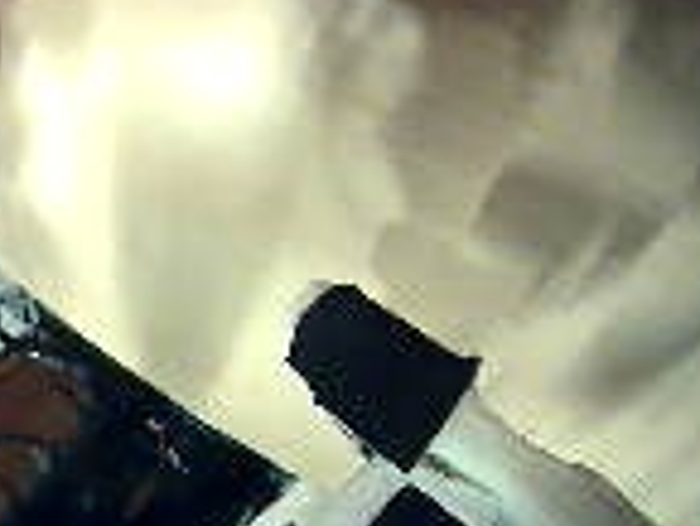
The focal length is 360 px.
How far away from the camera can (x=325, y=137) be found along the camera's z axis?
0.115 metres

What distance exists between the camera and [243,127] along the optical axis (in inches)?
4.65

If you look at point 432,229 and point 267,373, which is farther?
point 267,373

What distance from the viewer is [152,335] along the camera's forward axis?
188 millimetres

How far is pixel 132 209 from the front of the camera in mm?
146

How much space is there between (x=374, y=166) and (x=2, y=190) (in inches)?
9.40

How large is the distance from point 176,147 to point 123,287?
97mm

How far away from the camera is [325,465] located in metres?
0.207

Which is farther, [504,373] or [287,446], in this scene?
[287,446]

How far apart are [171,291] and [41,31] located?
147mm

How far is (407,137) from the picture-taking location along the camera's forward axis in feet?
0.364

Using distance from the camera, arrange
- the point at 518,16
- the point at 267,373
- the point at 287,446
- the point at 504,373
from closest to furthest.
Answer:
the point at 518,16
the point at 504,373
the point at 267,373
the point at 287,446

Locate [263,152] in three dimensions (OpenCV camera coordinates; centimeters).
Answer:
(-2.9, -3.9, 12.1)

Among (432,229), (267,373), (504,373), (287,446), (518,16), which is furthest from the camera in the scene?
(287,446)

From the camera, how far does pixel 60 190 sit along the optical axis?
0.495ft

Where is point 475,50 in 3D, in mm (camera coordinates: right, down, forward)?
(39, -57, 95)

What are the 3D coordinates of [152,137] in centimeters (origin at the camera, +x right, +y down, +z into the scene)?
(-7.7, -5.1, 12.5)

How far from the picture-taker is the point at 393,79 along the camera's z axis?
0.103 metres

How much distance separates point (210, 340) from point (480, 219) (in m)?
0.137

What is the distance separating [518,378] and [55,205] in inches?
9.65

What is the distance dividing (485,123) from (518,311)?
0.066m

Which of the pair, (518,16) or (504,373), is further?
(504,373)

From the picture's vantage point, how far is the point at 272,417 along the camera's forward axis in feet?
0.640
